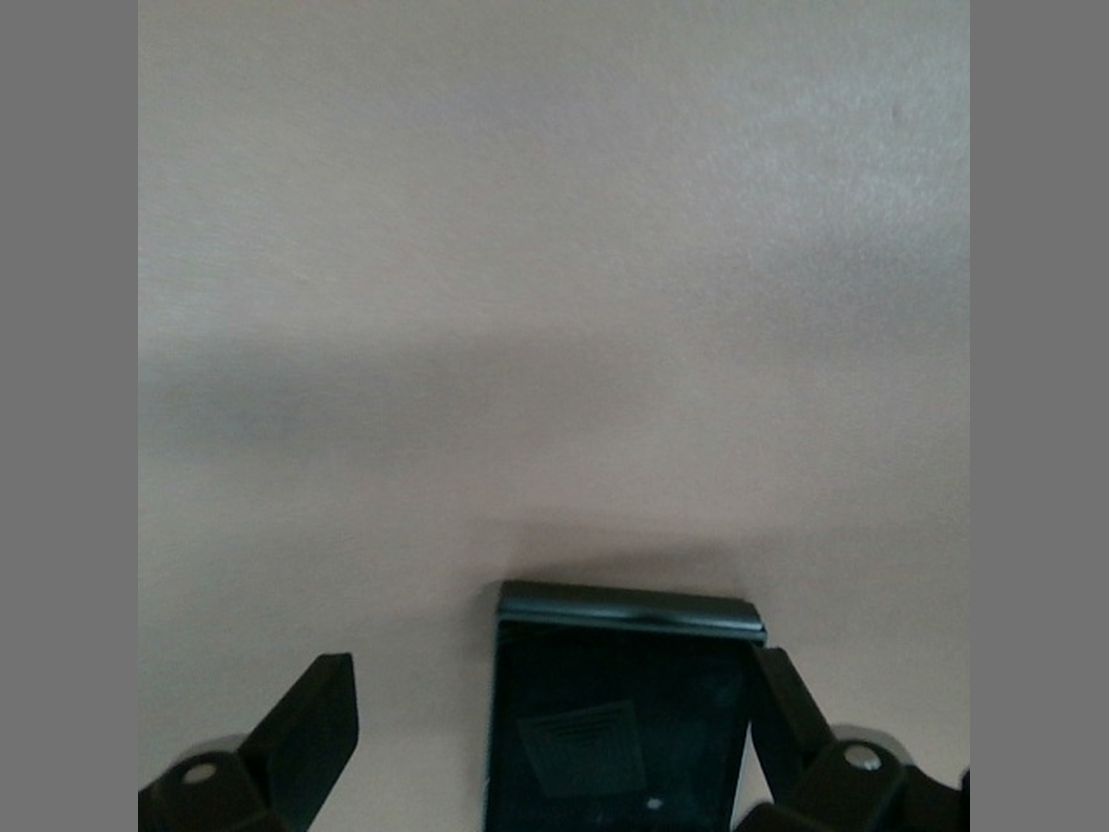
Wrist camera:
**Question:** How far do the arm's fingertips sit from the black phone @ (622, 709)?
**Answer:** 0.021 m

